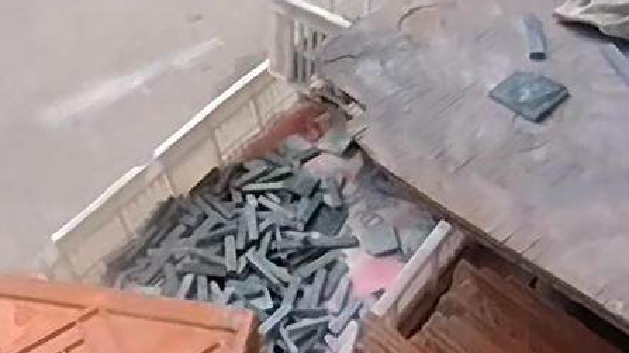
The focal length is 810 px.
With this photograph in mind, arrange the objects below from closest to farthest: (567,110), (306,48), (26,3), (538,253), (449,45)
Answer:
(538,253)
(567,110)
(449,45)
(306,48)
(26,3)

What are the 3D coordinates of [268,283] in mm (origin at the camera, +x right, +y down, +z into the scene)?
(-63, 145, 1100)

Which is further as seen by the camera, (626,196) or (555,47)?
(555,47)

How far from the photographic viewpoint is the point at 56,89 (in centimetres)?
150.6

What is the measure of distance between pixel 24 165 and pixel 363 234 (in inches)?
23.46

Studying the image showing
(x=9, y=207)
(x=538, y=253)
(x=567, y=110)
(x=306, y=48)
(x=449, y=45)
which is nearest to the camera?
(x=538, y=253)

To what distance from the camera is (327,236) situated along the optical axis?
3.828 feet

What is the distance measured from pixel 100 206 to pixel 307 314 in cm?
31.4

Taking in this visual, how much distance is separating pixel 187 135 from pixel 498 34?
1.874ft

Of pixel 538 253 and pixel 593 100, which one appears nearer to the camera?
pixel 538 253

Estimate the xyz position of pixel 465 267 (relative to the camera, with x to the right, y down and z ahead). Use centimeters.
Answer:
(14.4, 8.7, 77.8)

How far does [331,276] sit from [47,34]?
33.89 inches

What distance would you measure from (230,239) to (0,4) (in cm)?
86.3

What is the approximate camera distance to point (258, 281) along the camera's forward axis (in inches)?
43.26

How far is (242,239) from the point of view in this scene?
1.144 meters

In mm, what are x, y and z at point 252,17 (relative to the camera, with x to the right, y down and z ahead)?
(-122, -312, 1583)

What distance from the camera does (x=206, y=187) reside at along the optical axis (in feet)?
4.002

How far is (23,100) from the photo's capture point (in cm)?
148.9

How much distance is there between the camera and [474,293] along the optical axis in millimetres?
760

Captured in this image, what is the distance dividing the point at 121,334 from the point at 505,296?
0.398 m

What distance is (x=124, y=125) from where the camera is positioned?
55.59 inches

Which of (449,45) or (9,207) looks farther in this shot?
(9,207)

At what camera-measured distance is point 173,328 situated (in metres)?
0.484
